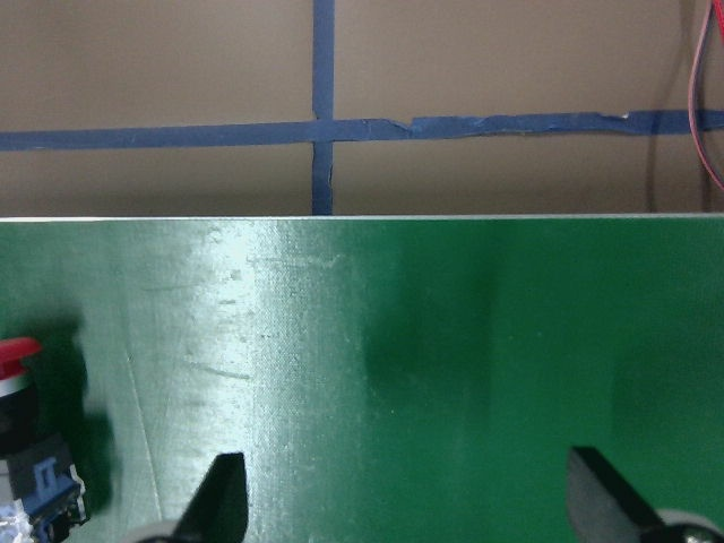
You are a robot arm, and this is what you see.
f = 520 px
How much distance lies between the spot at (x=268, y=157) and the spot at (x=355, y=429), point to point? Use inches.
5.4 in.
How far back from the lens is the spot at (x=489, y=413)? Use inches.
6.8 in.
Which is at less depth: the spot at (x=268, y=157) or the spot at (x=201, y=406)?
The spot at (x=201, y=406).
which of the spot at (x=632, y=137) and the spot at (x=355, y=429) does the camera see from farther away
The spot at (x=632, y=137).
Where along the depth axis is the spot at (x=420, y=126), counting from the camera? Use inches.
9.3 in.
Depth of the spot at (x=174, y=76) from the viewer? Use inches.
10.2 in.
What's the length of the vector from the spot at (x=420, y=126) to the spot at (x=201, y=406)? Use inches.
5.9 in.
